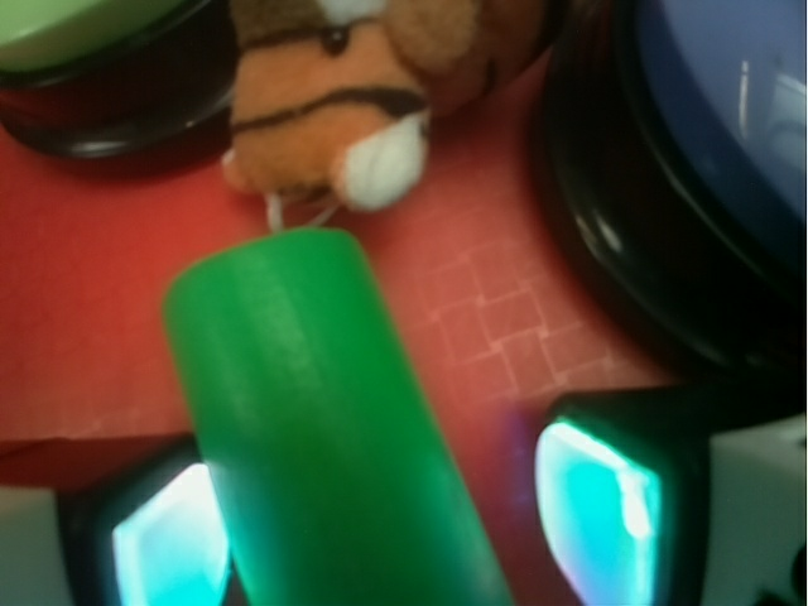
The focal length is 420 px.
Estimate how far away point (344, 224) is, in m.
0.075
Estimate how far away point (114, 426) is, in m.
0.072
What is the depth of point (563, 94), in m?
0.065
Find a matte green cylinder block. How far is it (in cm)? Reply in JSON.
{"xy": [346, 504], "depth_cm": 4.4}
